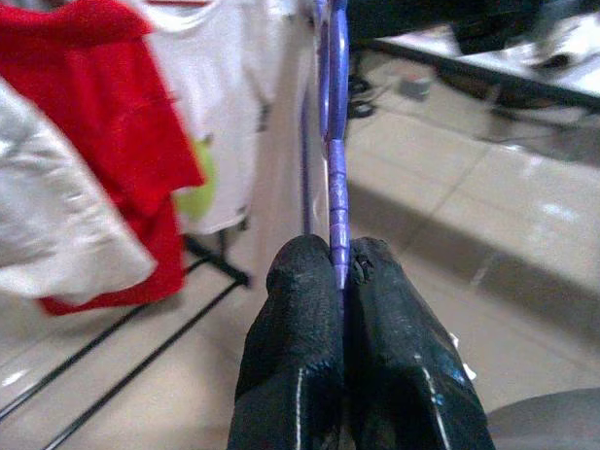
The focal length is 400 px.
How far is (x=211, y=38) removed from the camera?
2.481 feet

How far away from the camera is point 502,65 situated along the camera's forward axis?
658 millimetres

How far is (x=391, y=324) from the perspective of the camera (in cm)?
6.2

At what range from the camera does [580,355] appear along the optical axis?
0.995 m

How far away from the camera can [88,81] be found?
55.1 centimetres

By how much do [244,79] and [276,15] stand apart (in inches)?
5.63

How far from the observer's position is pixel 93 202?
1.773ft

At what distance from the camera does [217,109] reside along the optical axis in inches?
33.07

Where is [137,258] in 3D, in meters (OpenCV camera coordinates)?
(-0.275, 0.056, 0.670)

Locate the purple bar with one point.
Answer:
(335, 155)

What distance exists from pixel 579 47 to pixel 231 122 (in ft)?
2.114

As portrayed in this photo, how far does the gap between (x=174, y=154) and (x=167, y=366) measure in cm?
55.4

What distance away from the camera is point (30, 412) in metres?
0.870

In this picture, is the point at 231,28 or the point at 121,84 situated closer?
the point at 121,84

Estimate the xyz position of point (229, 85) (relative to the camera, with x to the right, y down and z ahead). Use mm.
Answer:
(-148, -293, 825)

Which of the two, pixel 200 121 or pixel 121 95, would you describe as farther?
pixel 200 121

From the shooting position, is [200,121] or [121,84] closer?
[121,84]

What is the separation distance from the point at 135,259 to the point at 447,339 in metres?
0.673
